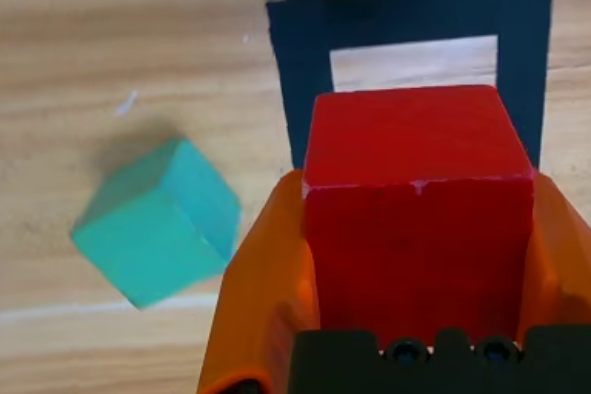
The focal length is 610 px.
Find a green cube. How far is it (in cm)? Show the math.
Position in the image: (156, 228)
Edge pixels: (106, 277), (219, 175)
Span in pixels = sqrt((219 - 106)^2 + (277 - 175)^2) = 152 px
Physical span ≈ 5.5 cm
Distance = focal length * physical span / span in pixels = 610 * 5.5 / 152 = 22.1 cm
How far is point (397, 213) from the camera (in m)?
0.11
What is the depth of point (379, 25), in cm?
22.0
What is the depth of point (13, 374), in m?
0.29
